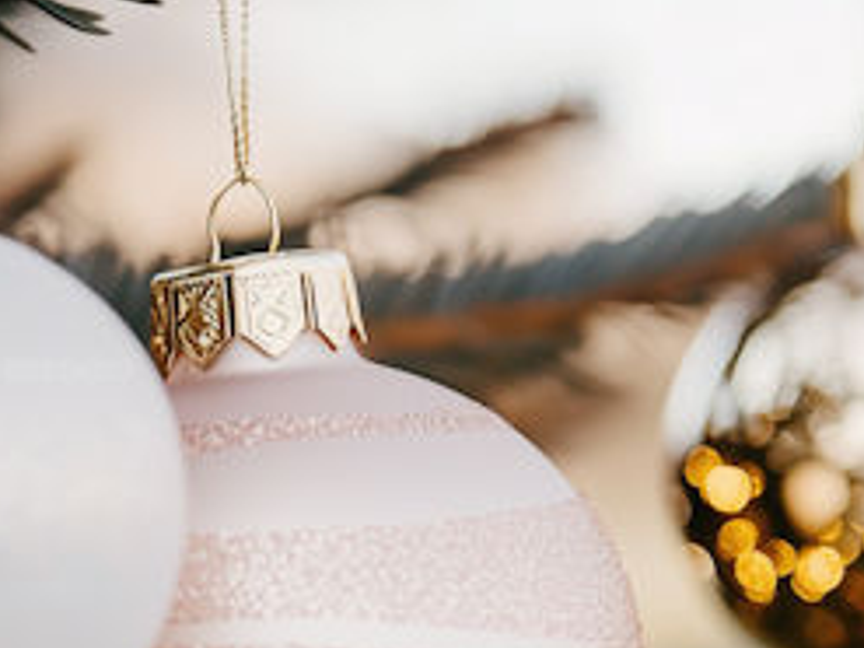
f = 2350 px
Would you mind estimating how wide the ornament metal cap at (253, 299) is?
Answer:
0.024 metres.
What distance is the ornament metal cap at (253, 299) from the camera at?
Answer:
0.279 metres.
